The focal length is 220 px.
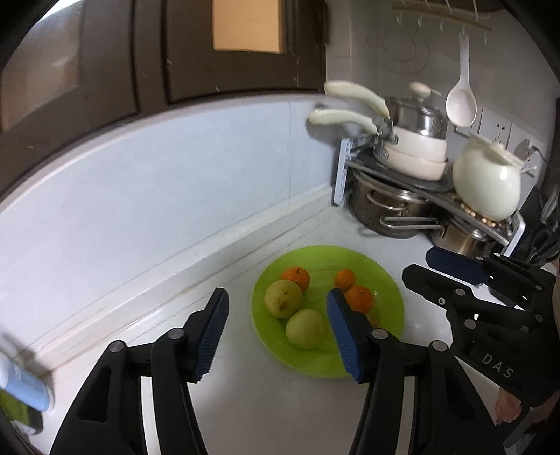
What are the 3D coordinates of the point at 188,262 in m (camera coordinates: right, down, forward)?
(-0.135, 0.037, 0.306)

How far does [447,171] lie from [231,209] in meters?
0.425

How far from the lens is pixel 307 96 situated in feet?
1.157

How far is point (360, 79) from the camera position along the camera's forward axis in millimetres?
361

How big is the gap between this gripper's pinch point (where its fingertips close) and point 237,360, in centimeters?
16.9

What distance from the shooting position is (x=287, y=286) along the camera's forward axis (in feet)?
0.858

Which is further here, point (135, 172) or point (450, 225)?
point (450, 225)

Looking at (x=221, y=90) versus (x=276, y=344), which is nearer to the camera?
(x=276, y=344)

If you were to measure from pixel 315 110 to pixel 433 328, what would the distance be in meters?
0.421

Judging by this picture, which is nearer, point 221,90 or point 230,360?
point 230,360

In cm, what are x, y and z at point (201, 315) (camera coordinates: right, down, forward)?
(-3.5, 3.6, 9.0)

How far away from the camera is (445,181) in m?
0.327

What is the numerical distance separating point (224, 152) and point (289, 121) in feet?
0.416

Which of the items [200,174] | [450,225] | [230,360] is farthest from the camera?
[450,225]

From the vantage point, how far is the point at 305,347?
22.7 centimetres

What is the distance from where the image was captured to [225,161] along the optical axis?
0.921ft

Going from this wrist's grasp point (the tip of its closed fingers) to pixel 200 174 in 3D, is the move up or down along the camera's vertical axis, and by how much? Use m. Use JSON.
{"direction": "up", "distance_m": 0.119}

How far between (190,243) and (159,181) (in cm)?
11.0

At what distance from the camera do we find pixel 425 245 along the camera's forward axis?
39.2cm

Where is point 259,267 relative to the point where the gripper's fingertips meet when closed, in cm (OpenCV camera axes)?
(-3.0, 1.6, 23.0)

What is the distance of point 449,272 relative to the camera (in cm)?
13.0

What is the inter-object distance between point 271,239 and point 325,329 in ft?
0.709

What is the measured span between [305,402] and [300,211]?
340 millimetres

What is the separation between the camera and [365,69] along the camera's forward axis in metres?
0.342

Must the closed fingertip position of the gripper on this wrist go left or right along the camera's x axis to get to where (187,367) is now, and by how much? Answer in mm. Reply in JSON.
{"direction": "left", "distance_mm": 32}

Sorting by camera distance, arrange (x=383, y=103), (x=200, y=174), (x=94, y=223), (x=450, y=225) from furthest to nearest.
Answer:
1. (x=450, y=225)
2. (x=383, y=103)
3. (x=200, y=174)
4. (x=94, y=223)

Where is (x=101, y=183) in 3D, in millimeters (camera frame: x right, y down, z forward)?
(-196, -60, 174)
